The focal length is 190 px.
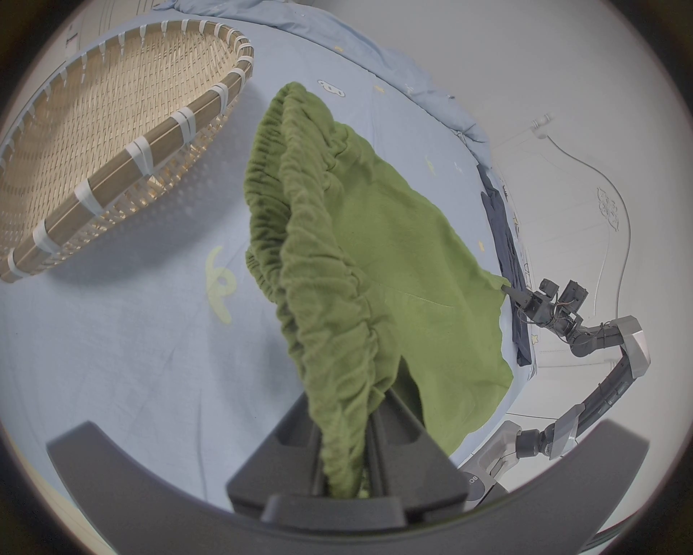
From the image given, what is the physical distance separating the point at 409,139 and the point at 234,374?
0.45 meters

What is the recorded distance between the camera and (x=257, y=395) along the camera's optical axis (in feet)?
0.36

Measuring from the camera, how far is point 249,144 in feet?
0.46

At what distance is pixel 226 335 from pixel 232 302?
2.3cm

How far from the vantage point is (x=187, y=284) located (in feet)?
0.34

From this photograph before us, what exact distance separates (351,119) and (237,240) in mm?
251

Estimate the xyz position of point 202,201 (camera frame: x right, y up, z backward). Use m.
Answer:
(-0.109, 0.058, -0.115)

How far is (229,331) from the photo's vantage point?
0.11 meters

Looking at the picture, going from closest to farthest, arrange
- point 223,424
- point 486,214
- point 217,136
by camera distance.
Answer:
point 223,424 < point 217,136 < point 486,214

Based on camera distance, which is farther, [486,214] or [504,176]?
[504,176]

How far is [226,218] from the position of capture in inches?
4.85

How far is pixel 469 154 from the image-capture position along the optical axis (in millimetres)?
613

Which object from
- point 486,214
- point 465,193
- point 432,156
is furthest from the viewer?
point 486,214

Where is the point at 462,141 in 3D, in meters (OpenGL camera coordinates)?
(0.514, 0.594, -0.622)

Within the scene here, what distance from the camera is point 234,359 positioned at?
0.11 m

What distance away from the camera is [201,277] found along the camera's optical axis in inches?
4.24

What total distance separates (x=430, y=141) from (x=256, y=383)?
565 millimetres

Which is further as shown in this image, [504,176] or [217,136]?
[504,176]

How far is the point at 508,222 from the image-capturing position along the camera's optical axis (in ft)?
2.29

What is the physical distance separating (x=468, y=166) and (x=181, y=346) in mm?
817

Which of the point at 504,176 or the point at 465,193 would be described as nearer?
the point at 465,193

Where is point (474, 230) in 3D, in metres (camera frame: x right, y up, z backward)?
(0.311, 0.113, -0.389)

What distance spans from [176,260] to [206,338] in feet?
0.19
